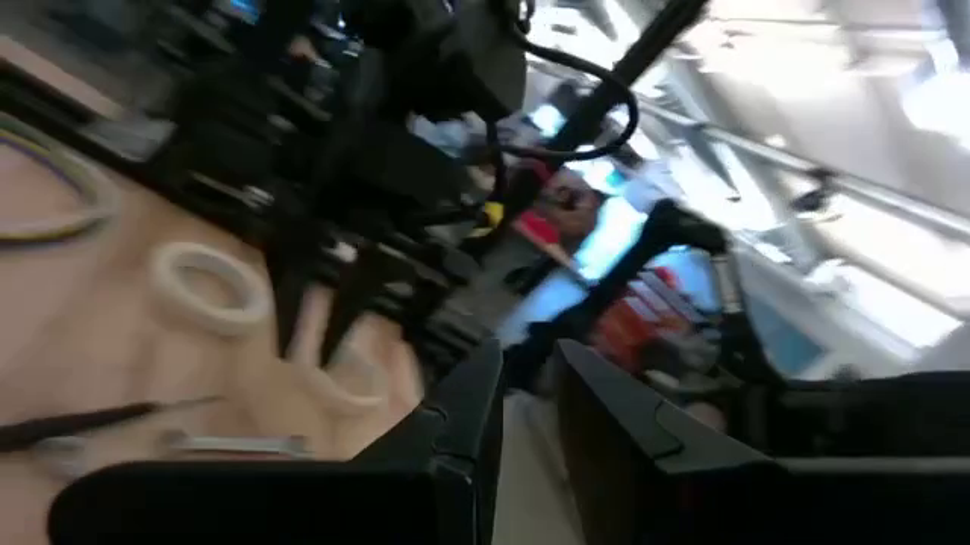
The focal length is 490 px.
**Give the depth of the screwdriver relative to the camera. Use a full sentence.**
Judging by eye, the screwdriver is 27.4cm from the camera.

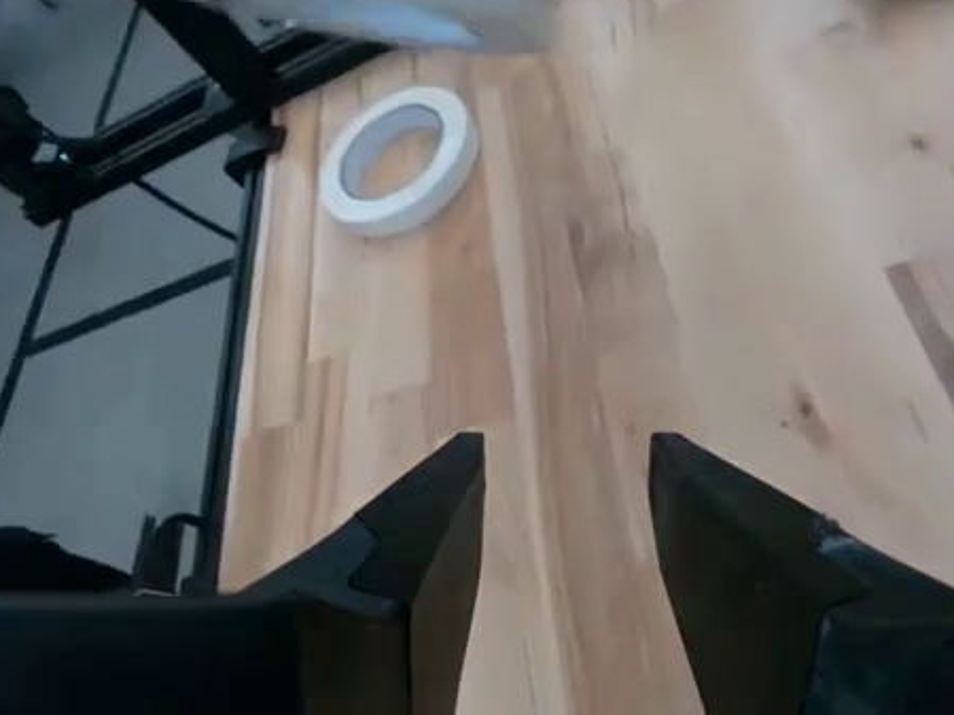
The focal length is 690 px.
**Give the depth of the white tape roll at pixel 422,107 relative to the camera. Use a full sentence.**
Judging by eye, the white tape roll at pixel 422,107 is 47.0cm from the camera.

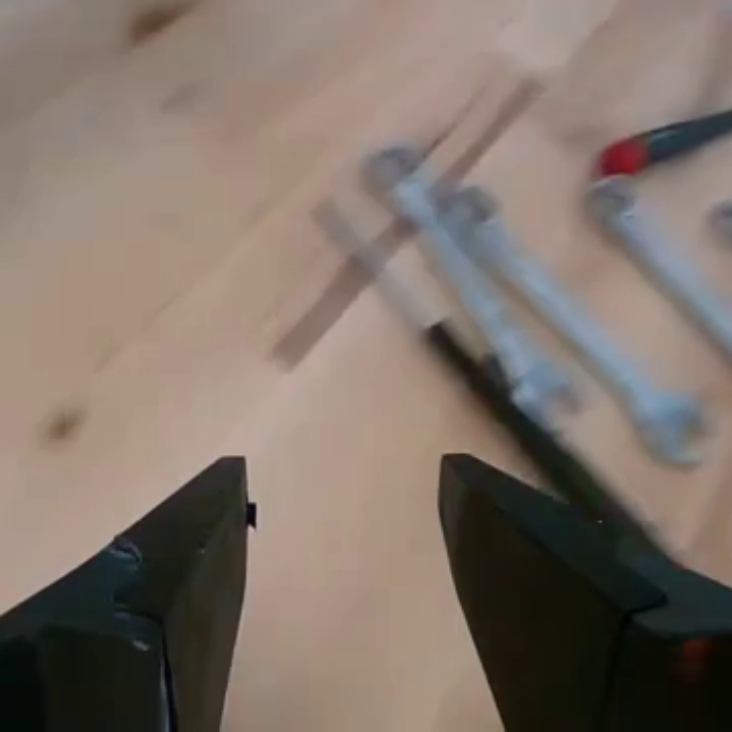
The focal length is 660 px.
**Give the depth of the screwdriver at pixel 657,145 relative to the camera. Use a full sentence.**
Judging by eye, the screwdriver at pixel 657,145 is 27.6cm from the camera.

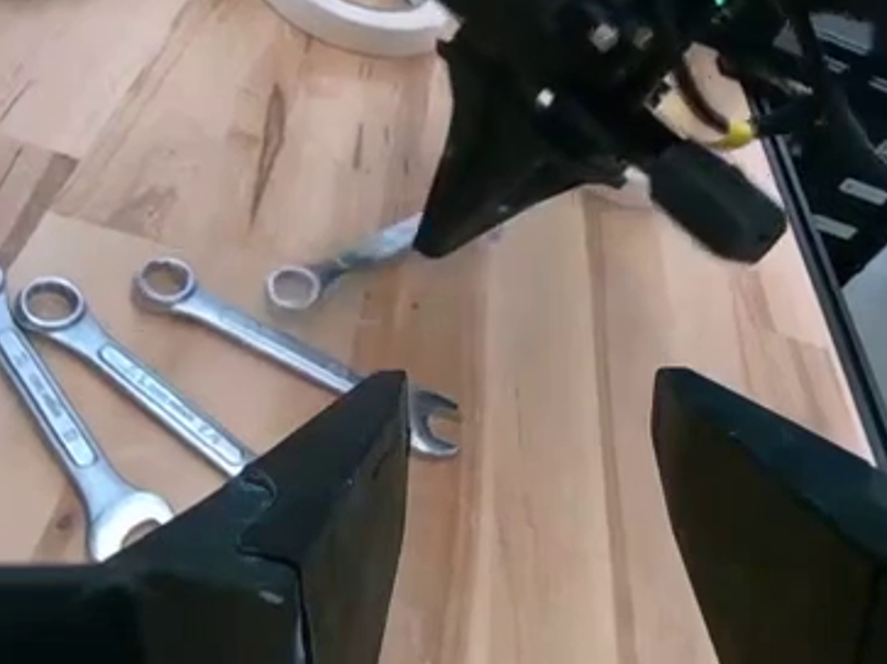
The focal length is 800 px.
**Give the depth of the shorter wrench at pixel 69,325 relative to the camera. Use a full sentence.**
Judging by eye, the shorter wrench at pixel 69,325 is 25.6cm from the camera.

